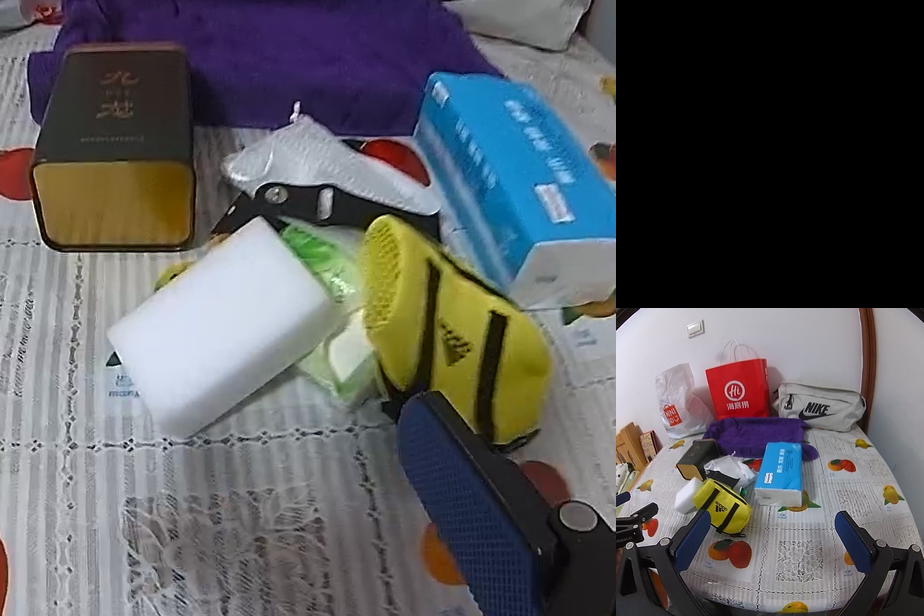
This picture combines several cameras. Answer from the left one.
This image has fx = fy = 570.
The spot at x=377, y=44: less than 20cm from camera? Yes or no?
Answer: no
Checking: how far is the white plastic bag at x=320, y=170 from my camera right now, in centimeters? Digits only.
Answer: 27.9
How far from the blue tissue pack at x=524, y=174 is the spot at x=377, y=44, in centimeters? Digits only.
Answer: 25.3
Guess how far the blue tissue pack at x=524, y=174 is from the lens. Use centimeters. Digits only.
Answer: 29.3
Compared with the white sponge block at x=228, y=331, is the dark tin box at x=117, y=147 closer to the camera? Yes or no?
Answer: no
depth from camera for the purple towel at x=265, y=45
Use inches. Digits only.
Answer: 17.4
